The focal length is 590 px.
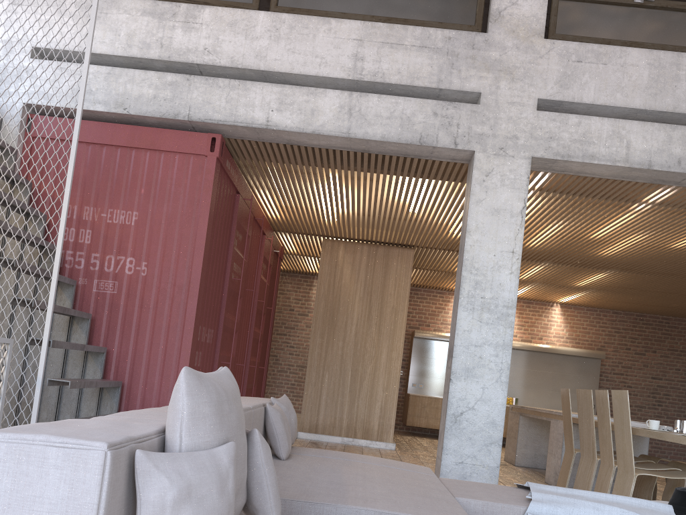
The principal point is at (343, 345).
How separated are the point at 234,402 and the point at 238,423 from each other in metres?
0.07

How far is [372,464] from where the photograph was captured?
3878mm

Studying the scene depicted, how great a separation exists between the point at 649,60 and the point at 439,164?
2138mm

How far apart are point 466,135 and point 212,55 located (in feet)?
8.29

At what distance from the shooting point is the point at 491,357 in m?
5.35

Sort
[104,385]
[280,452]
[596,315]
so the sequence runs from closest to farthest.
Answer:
[280,452]
[104,385]
[596,315]

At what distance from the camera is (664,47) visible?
5.55 m

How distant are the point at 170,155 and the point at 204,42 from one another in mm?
1109

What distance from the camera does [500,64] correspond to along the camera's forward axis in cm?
551

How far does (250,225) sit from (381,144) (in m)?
2.43

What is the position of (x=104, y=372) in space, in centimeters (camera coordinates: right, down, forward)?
(-225, 25, 556)

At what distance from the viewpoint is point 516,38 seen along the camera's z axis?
5.52m

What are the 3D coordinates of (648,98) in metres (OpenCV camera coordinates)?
(2.84, -2.29, 5.45)

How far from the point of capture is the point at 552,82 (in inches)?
216

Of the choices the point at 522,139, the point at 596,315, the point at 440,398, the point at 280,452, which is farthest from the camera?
the point at 596,315

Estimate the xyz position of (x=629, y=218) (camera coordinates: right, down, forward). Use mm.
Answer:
(3365, -1500, 6902)

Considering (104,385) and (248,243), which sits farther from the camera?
(248,243)

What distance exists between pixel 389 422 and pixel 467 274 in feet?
14.0

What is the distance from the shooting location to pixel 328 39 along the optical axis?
5.57 meters

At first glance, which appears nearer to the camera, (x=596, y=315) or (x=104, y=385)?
(x=104, y=385)

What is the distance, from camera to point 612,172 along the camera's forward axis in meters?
5.59

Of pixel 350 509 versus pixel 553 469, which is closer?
pixel 350 509

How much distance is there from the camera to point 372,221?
831cm
